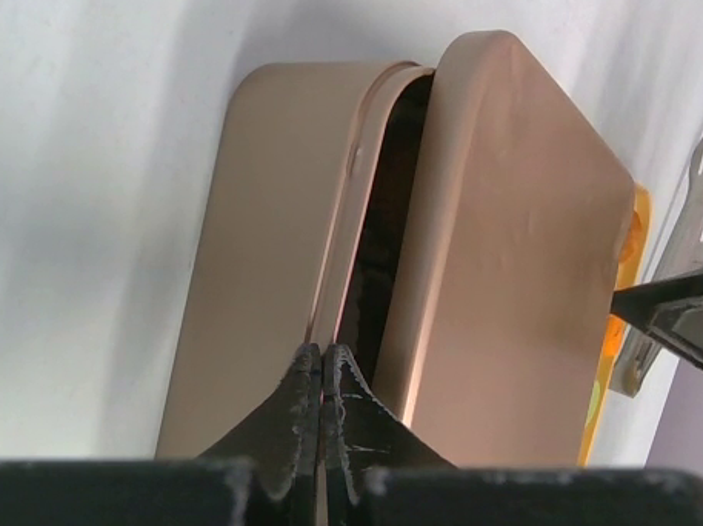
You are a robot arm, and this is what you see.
The point at (x=420, y=40) lies at roughly 24.1 centimetres from the camera.
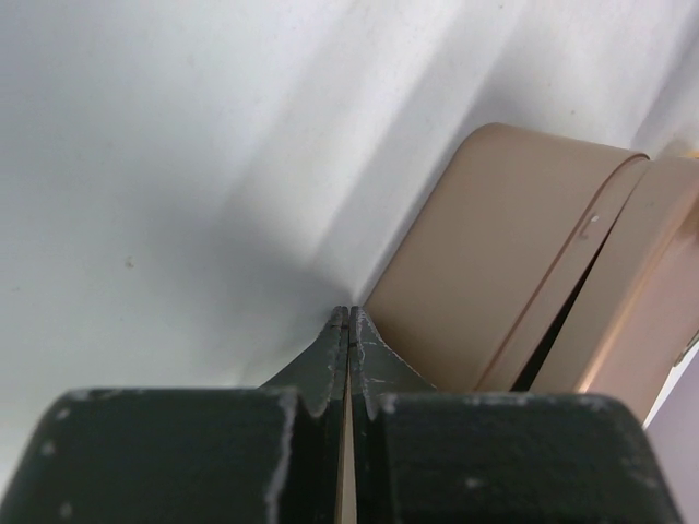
The point at (x=612, y=107) lies at roughly 20.7 centimetres from the camera.
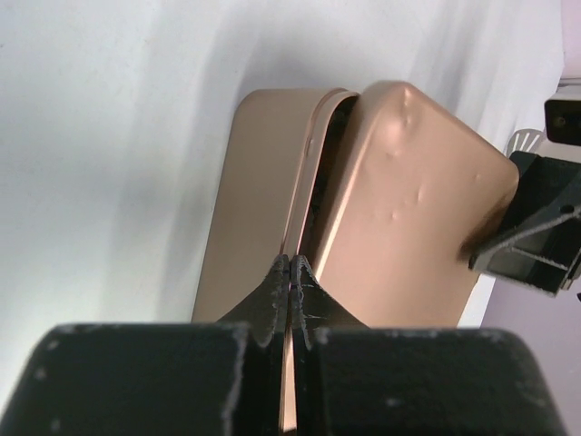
The point at (x=57, y=290) lies at roughly 13.8 centimetres from the camera.
